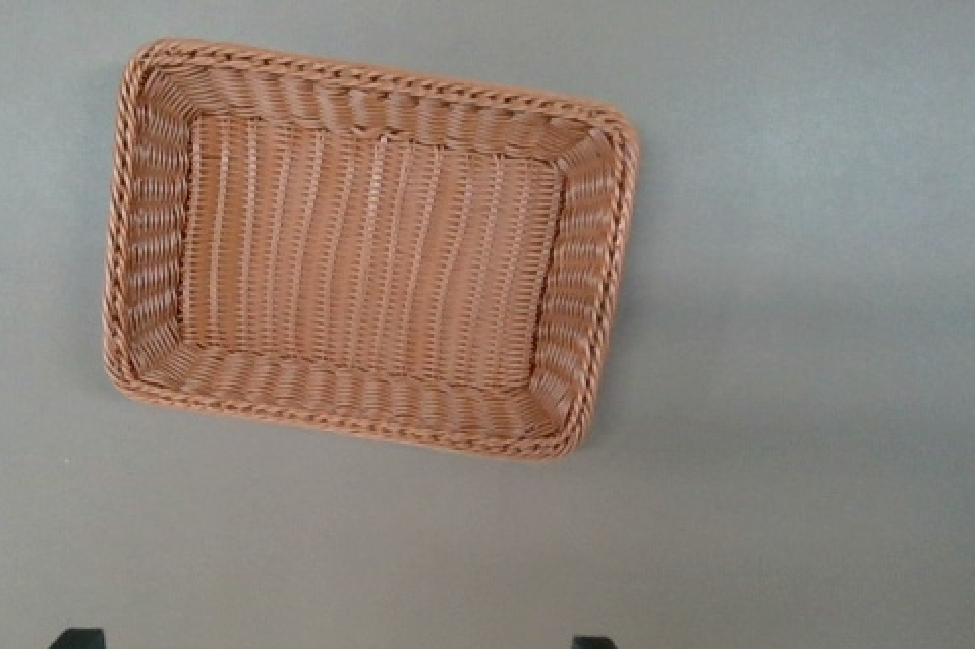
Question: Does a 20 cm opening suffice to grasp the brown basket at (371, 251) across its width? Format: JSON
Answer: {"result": false}

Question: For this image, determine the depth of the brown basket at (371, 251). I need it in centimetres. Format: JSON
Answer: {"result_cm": 58.6}

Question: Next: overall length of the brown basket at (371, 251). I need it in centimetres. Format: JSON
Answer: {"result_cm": 34.2}

